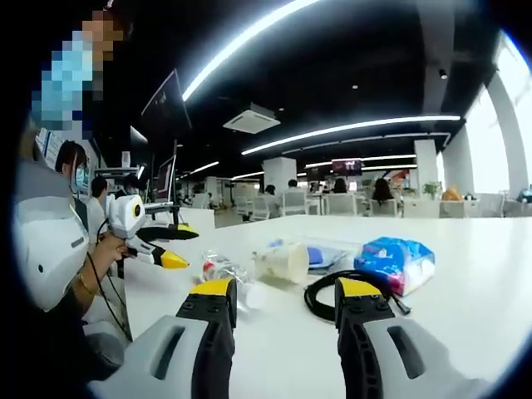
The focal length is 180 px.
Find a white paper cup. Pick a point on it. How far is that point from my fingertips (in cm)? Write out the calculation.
Where the fingertips would meet: pixel (298, 274), depth ≈ 12.8 cm
White paper cup: pixel (285, 262), depth ≈ 29.4 cm
Forward = object depth - fingertip depth = 29.4 - 12.8 = 16.6 cm
Right of the fingertips ≈ -0.8 cm
Down from the fingertips ≈ 4.8 cm
Straight-line distance = √(forward² + right² + down²) = √(16.6² + (-0.8)² + 4.8²) = 17.3 cm
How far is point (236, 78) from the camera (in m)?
2.310
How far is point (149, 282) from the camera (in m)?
0.248
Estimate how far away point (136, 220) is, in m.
0.245
